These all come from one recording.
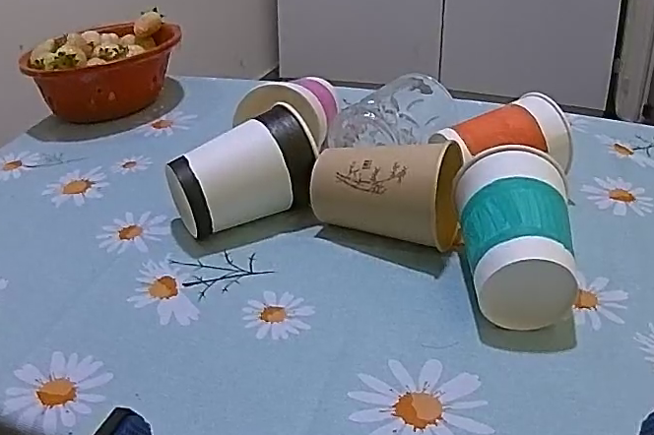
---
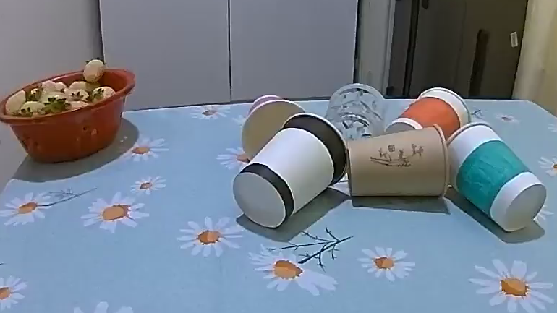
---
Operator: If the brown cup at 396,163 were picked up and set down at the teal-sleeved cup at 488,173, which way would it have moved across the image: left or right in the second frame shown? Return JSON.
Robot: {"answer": "right"}
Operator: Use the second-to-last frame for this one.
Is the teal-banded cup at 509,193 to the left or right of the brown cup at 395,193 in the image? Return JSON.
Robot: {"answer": "right"}
